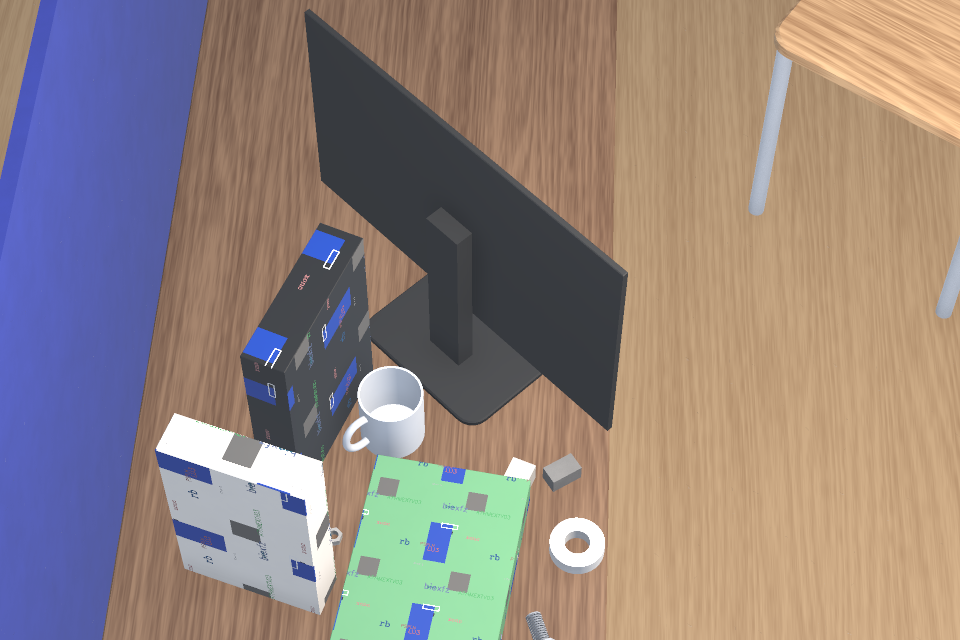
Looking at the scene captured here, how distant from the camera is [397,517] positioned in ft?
8.391

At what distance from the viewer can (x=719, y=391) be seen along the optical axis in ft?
11.533

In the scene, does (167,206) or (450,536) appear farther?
(167,206)

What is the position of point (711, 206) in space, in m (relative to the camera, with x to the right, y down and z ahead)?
(0.415, -0.204, 3.734)

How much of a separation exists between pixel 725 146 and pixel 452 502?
4.719 feet

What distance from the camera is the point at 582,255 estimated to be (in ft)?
7.669

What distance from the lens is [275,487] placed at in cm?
231.0

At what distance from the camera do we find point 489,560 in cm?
252.5

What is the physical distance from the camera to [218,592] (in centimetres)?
256.1

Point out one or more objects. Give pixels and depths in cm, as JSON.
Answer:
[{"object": "box", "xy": [248, 512], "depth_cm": 238.1}]

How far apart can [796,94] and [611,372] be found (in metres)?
1.561

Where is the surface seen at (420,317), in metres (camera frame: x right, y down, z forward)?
(-0.079, -0.003, 2.777)

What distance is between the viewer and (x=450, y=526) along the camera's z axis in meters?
2.551

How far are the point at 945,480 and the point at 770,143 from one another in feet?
2.098

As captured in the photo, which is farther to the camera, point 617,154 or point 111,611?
point 617,154

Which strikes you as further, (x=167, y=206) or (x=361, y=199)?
(x=167, y=206)

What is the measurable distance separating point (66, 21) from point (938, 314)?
5.654 ft

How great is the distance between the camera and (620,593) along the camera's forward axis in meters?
3.304
